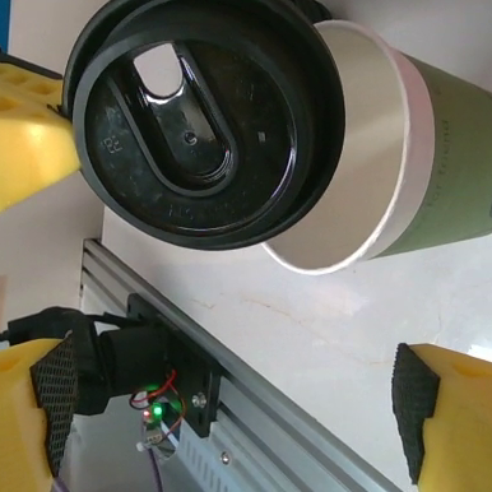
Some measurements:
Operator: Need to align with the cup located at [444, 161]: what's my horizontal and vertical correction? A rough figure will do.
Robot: Right: 6 centimetres, then up: 1 centimetre.
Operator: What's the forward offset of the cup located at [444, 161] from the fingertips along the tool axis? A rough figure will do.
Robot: 7 centimetres.
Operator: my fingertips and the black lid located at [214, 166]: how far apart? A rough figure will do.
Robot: 6 centimetres.
